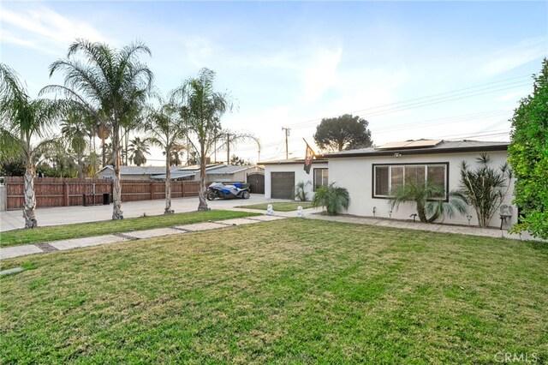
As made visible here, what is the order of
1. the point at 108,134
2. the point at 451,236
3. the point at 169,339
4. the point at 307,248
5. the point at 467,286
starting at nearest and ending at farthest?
the point at 169,339
the point at 467,286
the point at 307,248
the point at 451,236
the point at 108,134

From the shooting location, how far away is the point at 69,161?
24.5m

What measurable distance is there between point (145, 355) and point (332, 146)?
35.4 m

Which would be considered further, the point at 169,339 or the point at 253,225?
the point at 253,225

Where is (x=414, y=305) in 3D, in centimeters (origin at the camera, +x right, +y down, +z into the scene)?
(164, 143, 333)

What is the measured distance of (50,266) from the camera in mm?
4805

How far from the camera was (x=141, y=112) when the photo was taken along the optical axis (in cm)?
1170

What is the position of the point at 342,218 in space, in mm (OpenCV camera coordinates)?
(2549, 1363, 10695)

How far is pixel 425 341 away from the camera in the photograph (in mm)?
2584

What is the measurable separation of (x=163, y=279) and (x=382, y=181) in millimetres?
8922

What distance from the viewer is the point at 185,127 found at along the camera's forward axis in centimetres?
1280

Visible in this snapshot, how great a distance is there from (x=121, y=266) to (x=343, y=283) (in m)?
3.64

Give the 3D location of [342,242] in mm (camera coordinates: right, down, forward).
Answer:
(1621, 1400, 6719)

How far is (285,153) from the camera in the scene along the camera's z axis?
36750 mm

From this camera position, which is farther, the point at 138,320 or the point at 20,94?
the point at 20,94

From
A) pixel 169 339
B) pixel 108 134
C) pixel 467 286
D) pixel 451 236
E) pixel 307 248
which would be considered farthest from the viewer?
pixel 108 134

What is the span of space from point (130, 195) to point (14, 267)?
17074 mm

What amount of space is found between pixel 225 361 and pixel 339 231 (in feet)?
20.2

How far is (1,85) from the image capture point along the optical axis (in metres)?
8.05

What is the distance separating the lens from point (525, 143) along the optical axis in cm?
548

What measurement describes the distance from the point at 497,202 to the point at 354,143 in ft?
88.9

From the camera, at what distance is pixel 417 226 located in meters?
9.02

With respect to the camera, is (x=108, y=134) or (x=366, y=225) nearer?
(x=366, y=225)
